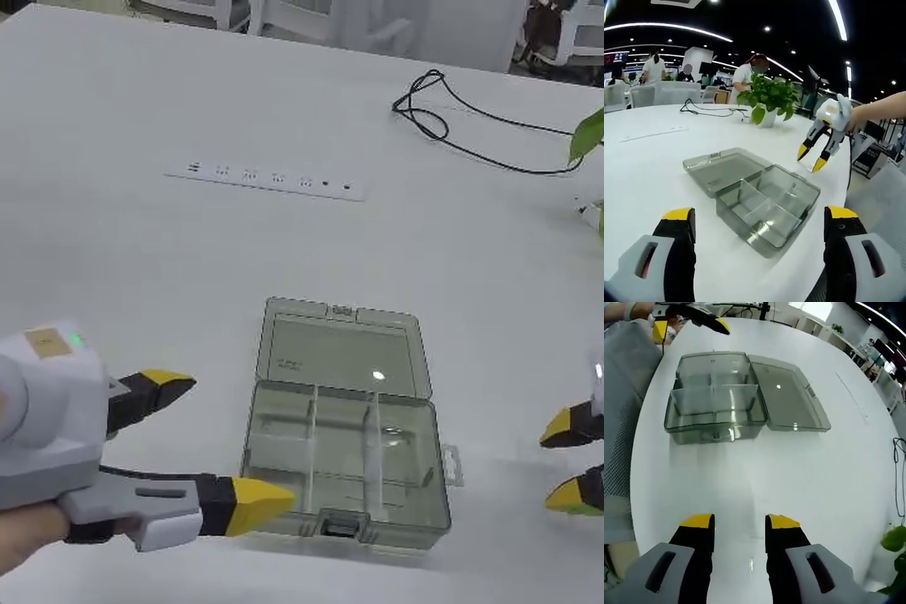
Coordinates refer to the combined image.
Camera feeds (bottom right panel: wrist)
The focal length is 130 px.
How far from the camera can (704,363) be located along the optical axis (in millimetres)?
192

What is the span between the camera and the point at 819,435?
0.731 feet

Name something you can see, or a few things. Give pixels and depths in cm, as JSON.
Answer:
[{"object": "box", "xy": [715, 431], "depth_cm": 14.1}]

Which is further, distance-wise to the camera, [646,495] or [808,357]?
[808,357]

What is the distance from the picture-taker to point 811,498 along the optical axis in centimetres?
17.7

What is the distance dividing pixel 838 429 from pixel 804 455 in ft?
0.42

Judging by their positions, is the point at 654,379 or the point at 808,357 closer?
the point at 654,379

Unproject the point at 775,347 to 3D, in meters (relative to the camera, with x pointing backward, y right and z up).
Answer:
(-0.326, 0.079, 0.341)

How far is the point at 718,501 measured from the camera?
14.8cm

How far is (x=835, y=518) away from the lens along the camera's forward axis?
0.17 m

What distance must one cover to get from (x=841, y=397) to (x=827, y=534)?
1.120ft

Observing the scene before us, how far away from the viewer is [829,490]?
0.19 meters

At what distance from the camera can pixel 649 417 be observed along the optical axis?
6.33 inches

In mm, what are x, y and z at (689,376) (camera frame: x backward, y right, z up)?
(-205, -123, 151)

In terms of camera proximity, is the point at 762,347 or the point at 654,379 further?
the point at 762,347

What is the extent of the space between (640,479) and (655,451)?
4.6 cm

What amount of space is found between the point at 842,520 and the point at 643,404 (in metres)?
0.41

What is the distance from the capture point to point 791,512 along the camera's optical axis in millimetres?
163
